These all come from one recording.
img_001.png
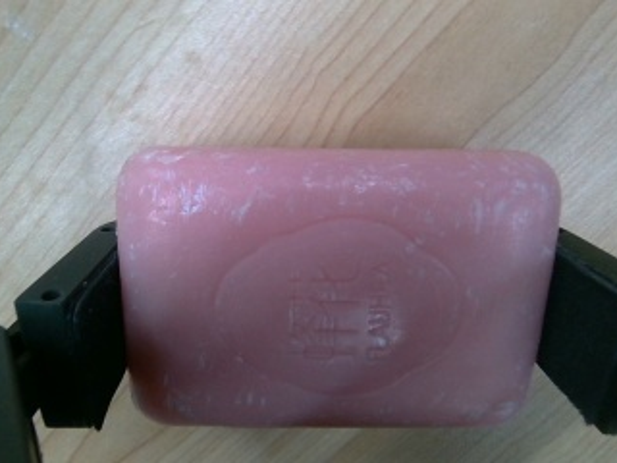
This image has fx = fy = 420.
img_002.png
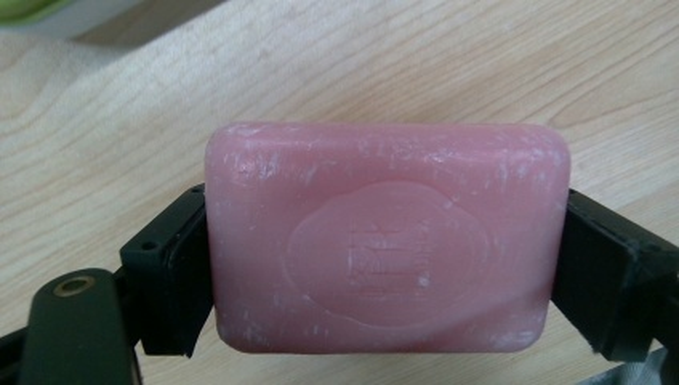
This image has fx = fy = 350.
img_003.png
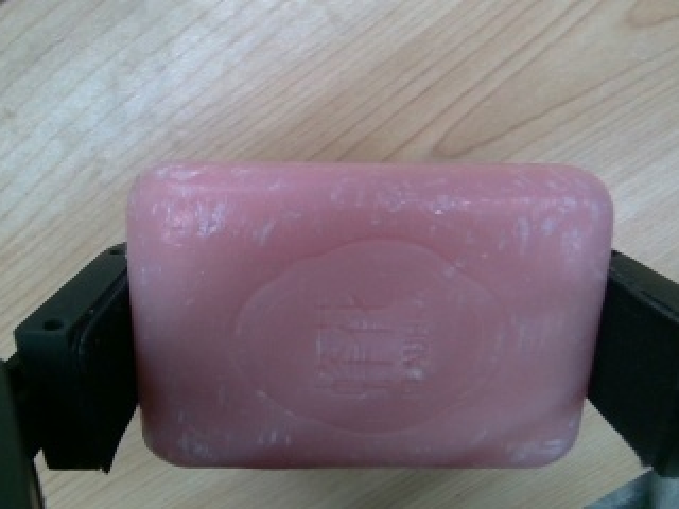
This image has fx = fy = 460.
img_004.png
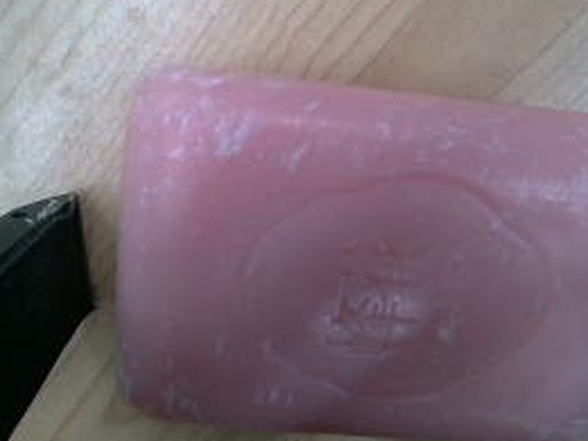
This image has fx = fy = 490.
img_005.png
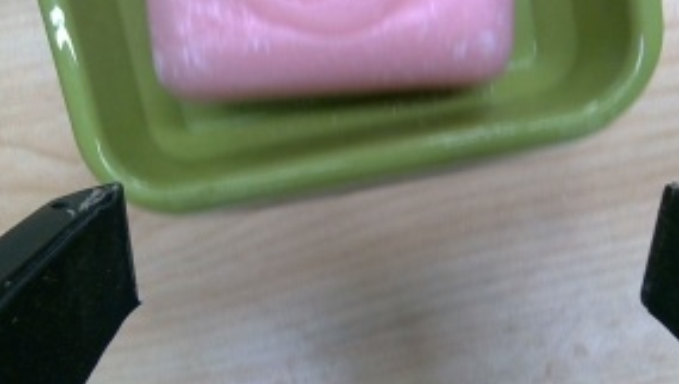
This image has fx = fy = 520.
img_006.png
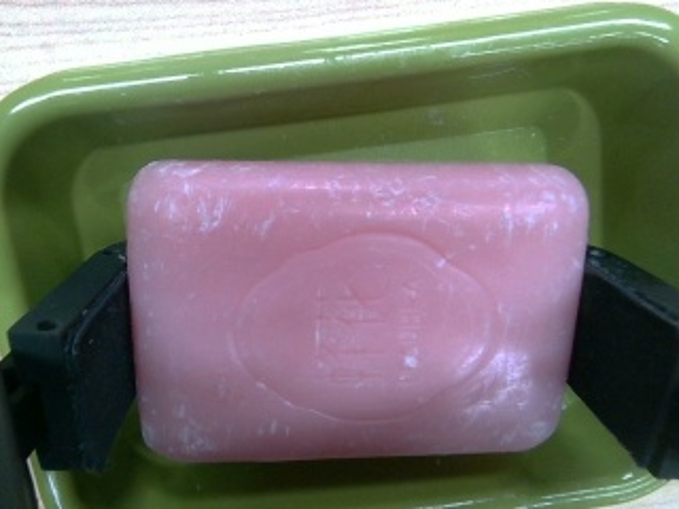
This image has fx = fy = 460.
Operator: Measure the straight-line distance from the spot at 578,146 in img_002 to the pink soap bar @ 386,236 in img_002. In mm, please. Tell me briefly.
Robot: Somewhere around 114 mm.
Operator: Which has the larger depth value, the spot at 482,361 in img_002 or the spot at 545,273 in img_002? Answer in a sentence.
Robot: The spot at 482,361 in img_002, it's more distant.
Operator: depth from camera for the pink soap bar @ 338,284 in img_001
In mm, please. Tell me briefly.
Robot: About 64 mm from the camera.
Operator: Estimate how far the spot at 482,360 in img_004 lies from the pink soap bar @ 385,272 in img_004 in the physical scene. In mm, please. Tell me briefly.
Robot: approx 18 mm
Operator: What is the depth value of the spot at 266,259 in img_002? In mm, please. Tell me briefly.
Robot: Looks like 69 mm.
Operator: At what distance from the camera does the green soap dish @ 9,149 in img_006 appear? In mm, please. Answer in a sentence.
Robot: Its depth is about 70 mm.
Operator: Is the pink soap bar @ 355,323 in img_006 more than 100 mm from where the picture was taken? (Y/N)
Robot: N
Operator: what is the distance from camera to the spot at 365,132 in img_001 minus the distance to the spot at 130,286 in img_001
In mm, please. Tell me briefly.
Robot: 30 mm behind.
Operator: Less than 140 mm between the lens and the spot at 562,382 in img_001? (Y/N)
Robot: Y
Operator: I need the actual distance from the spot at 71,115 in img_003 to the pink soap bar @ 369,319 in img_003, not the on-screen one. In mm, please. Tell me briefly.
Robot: roughly 98 mm
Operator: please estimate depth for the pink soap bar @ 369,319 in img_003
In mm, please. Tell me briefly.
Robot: Approximately 67 mm.
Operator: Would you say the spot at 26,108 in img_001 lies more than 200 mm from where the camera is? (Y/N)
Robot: N
